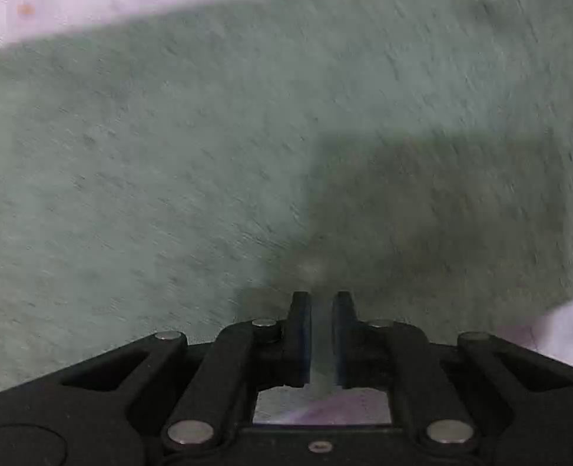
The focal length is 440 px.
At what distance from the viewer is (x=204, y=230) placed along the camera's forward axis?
174 mm

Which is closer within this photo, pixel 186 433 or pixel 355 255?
pixel 186 433

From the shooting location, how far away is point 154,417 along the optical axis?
76 millimetres

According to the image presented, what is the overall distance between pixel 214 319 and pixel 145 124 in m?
0.087

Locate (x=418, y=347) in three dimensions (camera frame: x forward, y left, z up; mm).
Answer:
(91, -28, -25)

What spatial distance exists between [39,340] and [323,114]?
16.0cm

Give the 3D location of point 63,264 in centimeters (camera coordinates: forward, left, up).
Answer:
(17.3, 9.7, -1.5)

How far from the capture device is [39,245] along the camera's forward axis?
173 mm

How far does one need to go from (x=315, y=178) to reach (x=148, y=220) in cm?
7.1

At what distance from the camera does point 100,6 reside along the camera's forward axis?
0.609ft

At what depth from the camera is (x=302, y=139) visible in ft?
0.580

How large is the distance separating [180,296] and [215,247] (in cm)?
2.4

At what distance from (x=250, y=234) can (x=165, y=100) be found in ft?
0.226

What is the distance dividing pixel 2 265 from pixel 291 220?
13.7cm

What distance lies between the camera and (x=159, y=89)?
0.179 metres

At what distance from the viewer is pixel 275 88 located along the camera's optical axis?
179 mm

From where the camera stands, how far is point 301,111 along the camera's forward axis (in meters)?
0.178

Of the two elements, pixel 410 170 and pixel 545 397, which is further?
pixel 410 170

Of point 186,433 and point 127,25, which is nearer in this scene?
point 186,433

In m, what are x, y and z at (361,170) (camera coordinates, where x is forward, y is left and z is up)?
(0.176, -0.031, 0.025)

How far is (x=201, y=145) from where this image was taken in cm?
17.6
